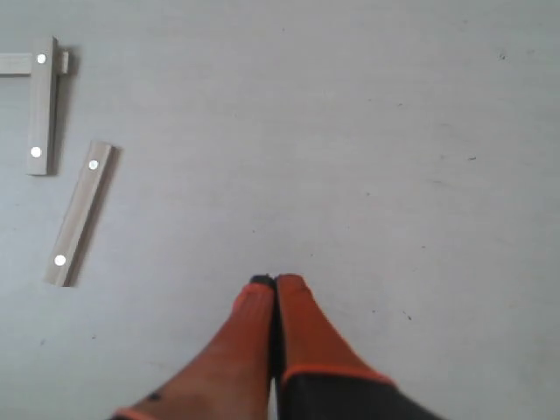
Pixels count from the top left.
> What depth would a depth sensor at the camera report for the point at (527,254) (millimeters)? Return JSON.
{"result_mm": 287}
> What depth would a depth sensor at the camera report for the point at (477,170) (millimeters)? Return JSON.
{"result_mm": 301}
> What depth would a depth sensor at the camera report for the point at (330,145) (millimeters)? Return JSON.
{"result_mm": 318}
